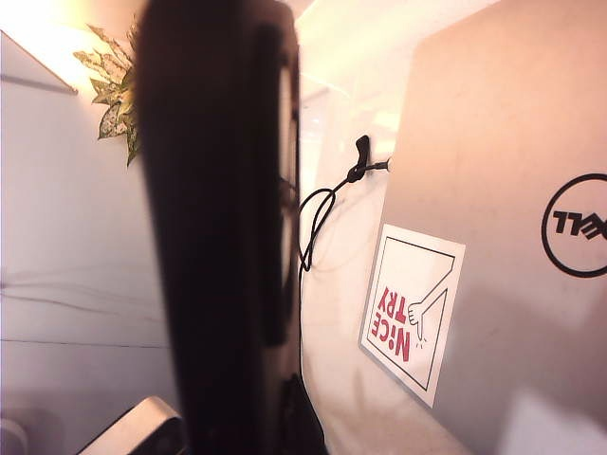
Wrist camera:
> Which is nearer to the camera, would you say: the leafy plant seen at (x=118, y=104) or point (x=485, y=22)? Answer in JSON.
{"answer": "point (x=485, y=22)"}
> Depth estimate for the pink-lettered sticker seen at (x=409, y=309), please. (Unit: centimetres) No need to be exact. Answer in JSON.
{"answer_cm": 27}
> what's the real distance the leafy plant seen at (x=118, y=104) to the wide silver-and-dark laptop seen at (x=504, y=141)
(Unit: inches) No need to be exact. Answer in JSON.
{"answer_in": 39}
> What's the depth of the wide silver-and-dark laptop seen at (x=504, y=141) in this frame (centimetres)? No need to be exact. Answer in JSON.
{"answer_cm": 21}
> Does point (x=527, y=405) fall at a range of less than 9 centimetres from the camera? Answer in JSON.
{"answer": false}
